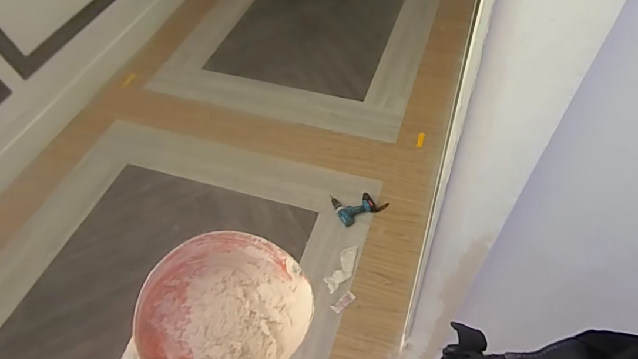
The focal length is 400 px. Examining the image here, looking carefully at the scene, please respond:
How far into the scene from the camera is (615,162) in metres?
0.702

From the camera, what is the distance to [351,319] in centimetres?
196.5

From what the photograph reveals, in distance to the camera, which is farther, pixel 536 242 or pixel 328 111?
pixel 328 111

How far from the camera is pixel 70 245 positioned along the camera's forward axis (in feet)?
7.794

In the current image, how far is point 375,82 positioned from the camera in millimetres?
2764

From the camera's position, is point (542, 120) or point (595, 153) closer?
point (542, 120)

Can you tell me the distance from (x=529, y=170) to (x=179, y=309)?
0.515 metres

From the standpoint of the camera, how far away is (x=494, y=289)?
3.186 feet

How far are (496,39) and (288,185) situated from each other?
215.2 cm

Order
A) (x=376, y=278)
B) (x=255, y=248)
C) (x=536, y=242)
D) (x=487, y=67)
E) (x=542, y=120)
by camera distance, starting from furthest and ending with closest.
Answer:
(x=376, y=278)
(x=536, y=242)
(x=255, y=248)
(x=542, y=120)
(x=487, y=67)

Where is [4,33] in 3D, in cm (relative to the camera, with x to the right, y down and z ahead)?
(-166.5, -79.0, 235.9)

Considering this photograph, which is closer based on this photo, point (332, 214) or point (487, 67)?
point (487, 67)

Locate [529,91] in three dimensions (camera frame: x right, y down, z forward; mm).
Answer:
(243, -101, 432)

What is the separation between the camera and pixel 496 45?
39.3 centimetres

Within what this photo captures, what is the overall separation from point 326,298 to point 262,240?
1481 mm

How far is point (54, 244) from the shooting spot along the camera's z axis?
2.371m

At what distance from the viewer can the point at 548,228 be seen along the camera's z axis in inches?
33.60

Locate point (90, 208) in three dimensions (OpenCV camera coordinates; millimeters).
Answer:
(-1274, 156, 2476)

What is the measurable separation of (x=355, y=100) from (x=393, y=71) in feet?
1.219

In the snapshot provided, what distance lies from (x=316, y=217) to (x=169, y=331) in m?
1.723

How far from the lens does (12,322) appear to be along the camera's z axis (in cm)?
219.6

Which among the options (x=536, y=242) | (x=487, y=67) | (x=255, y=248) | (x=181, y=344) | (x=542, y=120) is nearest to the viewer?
(x=487, y=67)

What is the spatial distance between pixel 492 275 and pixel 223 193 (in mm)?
1713
